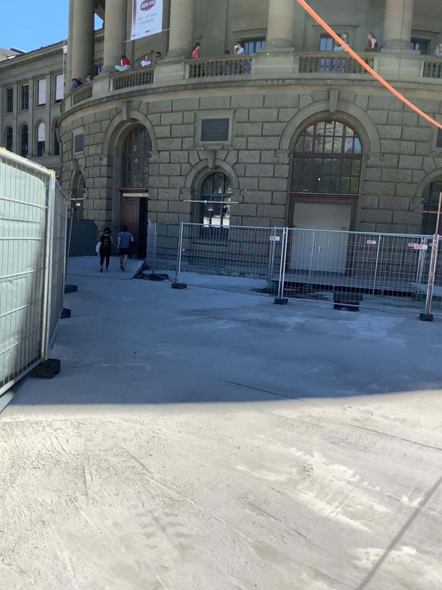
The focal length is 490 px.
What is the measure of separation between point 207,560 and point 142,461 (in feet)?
3.32

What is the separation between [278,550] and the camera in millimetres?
2365

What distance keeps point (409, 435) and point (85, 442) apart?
252cm

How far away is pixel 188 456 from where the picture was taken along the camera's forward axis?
328 centimetres

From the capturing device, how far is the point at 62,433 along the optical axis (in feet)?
11.4

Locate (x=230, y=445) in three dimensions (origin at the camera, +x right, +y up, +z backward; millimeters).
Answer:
(59, -1090, -3520)

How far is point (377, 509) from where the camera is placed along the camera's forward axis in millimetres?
2803

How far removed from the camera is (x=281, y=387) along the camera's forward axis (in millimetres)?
4918

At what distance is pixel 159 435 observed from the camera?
11.8 ft

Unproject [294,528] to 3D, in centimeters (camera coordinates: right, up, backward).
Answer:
(38, -123, -256)

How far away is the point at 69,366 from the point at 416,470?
3.23 meters

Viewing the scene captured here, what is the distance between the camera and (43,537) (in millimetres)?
2303

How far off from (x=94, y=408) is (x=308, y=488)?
1.93 m

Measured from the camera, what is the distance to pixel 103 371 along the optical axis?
481 cm

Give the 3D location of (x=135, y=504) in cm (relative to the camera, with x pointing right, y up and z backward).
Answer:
(-47, -114, -264)

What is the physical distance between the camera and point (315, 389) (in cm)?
492
